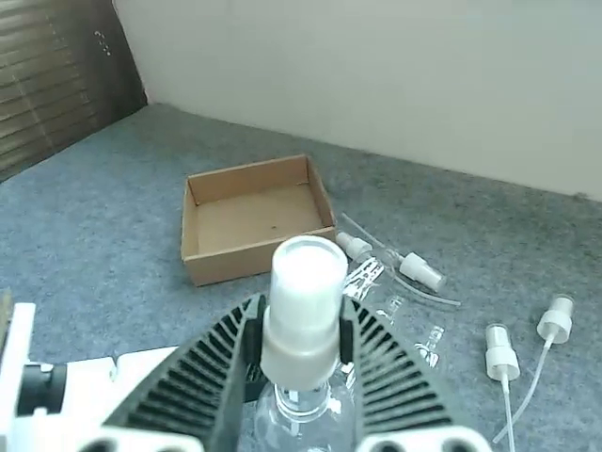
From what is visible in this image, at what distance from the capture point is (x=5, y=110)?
0.627 m

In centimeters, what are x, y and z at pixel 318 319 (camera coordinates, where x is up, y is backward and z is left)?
(-2.4, -11.1, -0.2)

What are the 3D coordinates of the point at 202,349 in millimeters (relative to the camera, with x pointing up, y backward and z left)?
(-29, -101, 26)

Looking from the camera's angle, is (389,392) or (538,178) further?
(538,178)

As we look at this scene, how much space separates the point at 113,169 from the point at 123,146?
69 millimetres

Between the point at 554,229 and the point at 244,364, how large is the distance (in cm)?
43.8

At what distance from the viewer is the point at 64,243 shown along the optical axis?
1.668 feet

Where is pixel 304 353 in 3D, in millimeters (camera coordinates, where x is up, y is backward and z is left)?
(-34, -113, 2)

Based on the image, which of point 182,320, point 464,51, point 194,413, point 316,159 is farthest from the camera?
point 316,159

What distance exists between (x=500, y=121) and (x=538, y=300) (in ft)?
0.681

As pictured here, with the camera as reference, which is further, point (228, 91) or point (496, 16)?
point (228, 91)

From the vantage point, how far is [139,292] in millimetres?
436

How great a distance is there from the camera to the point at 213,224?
505 mm

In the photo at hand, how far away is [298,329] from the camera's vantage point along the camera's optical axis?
11.1 centimetres

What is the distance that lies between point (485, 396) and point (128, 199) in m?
0.478

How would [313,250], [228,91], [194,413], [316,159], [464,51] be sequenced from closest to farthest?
[194,413], [313,250], [464,51], [316,159], [228,91]

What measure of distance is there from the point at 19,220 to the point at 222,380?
58.9cm

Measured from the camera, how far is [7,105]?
629mm

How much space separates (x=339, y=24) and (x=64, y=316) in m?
0.438

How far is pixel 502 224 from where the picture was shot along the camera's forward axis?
0.459m

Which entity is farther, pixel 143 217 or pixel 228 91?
pixel 228 91

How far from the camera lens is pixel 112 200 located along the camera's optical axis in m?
0.568

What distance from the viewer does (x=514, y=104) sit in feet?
1.504
